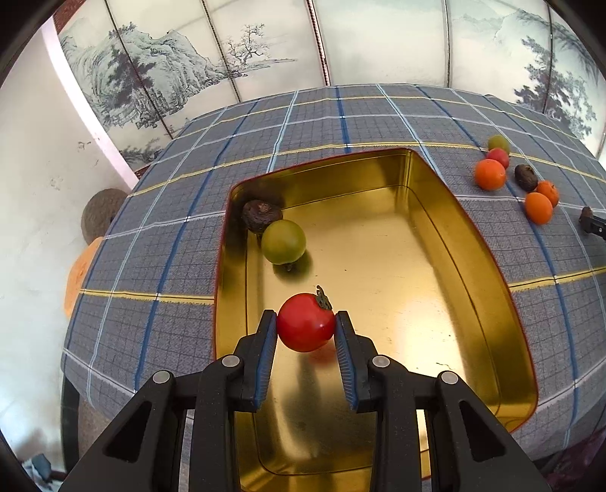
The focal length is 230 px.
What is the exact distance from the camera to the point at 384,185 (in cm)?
22.3

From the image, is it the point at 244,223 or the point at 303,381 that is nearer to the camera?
the point at 303,381

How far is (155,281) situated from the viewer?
0.738ft

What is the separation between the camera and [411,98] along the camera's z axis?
372 millimetres

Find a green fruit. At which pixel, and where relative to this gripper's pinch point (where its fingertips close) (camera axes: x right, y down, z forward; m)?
(283, 241), offset (-0.015, -0.046, 0.047)

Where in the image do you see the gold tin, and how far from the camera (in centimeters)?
(413, 182), 20.2 centimeters

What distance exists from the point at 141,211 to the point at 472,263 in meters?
0.446

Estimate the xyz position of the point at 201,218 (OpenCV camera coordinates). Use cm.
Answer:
(-12.7, -4.7, 26.6)

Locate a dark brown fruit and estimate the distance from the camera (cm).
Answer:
(260,215), 20.2 cm

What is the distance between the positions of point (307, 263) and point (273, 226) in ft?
0.143

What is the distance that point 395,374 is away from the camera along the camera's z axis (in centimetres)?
6.9

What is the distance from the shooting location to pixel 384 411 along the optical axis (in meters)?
0.054

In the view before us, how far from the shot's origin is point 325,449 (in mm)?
114

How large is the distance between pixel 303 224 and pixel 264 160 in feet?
0.482

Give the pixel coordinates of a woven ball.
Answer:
(100, 216)

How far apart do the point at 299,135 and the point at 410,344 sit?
0.326m

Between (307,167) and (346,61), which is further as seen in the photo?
(346,61)

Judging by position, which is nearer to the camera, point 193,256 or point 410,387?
point 410,387

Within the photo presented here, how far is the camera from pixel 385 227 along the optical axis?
0.663 ft

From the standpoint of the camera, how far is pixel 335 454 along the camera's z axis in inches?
4.36

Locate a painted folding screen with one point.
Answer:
(242, 49)

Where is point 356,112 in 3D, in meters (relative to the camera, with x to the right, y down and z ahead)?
(0.093, -0.256, 0.352)

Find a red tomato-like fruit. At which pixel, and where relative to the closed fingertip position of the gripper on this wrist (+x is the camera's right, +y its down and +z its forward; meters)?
(305, 324), offset (0.001, -0.001, -0.019)
